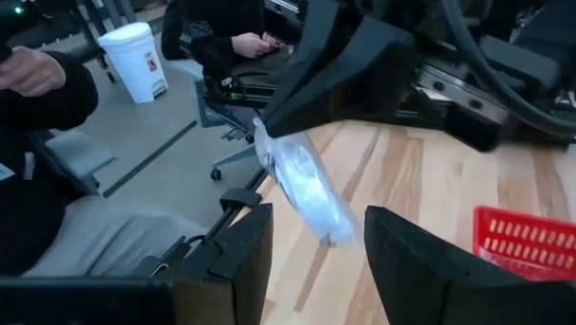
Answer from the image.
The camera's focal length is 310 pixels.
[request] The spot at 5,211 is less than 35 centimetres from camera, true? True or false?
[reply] false
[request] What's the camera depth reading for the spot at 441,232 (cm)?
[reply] 36.6 centimetres
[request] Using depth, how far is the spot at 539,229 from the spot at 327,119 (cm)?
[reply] 27.8 centimetres
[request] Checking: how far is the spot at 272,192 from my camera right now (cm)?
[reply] 46.3 centimetres
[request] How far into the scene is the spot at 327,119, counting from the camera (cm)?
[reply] 16.9 centimetres
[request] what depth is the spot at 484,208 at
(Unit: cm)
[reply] 31.4 centimetres
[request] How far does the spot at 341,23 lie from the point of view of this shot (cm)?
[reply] 16.7 centimetres
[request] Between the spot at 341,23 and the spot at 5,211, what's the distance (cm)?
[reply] 82.4 centimetres
